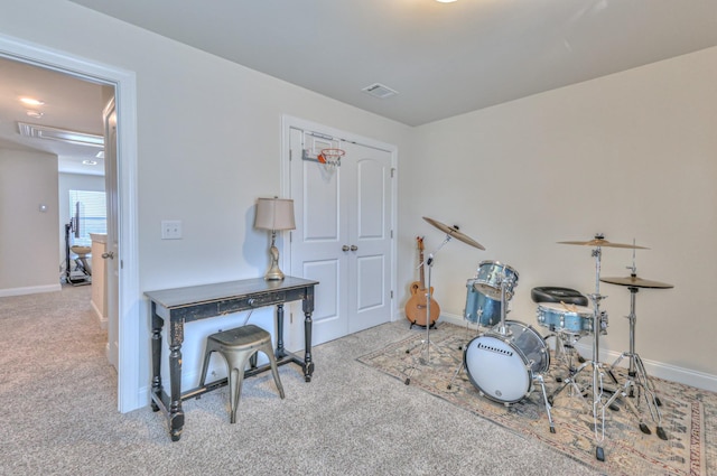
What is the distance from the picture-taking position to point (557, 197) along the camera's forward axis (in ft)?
10.2

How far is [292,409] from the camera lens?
6.94 ft

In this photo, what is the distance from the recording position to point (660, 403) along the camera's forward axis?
219cm

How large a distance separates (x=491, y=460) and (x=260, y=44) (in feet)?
9.63

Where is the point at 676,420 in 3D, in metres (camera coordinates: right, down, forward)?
(1.95, 1.12, 2.00)

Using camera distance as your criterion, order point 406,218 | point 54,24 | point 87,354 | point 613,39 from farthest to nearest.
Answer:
point 406,218 → point 87,354 → point 613,39 → point 54,24

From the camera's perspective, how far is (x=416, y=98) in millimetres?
3252

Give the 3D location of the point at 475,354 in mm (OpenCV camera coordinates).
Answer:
(792, 788, 2197)

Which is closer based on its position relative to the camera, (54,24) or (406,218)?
(54,24)

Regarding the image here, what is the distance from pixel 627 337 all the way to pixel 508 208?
1506mm

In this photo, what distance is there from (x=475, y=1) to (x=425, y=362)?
8.59 feet

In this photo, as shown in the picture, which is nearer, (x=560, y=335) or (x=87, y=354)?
(x=560, y=335)

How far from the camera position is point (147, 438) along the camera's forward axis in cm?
182

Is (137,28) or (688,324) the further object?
(688,324)

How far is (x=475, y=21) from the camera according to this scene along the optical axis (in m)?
2.01

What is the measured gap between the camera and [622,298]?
2756 mm

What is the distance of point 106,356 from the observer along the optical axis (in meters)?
2.87

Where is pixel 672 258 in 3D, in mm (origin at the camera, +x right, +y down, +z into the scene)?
(2446, 157, 2529)

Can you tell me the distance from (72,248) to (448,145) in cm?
727

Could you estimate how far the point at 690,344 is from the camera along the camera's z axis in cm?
249

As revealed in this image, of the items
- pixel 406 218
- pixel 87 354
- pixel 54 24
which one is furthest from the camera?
pixel 406 218

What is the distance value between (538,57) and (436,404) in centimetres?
263

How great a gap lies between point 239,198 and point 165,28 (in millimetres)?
1199
